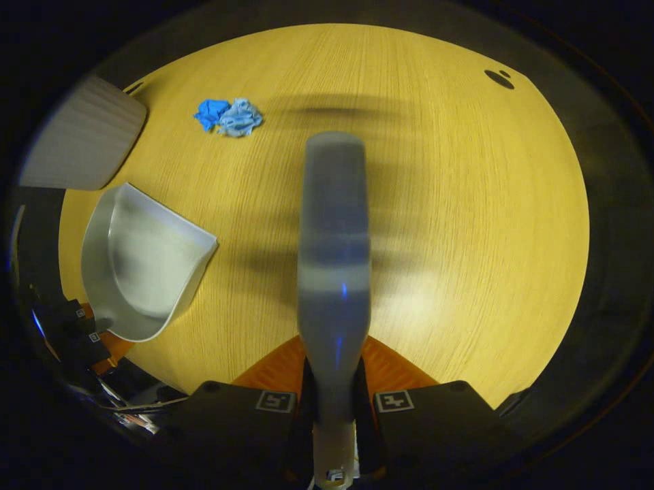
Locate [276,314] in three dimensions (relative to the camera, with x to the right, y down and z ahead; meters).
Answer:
(-0.046, 0.071, 0.184)

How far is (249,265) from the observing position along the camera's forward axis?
185 millimetres

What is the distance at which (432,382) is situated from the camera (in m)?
0.070

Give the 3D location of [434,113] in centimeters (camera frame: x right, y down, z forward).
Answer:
(11.0, -15.3, 16.4)

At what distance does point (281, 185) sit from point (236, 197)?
4.5 centimetres

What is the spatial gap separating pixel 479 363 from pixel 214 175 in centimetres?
36.5

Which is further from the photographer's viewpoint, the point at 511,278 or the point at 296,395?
the point at 511,278

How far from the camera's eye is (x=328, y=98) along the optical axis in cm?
17.5

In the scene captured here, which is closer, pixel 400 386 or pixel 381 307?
pixel 400 386

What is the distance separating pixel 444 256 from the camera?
0.545 ft

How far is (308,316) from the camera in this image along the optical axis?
0.317ft

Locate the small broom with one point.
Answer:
(333, 252)

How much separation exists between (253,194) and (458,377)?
0.307 m

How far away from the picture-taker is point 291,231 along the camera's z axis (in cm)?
18.1

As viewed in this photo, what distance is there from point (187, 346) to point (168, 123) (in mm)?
332

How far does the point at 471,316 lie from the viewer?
16.5cm

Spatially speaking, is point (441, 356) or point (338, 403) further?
point (441, 356)

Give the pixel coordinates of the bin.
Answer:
(83, 143)

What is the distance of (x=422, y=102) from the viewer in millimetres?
165
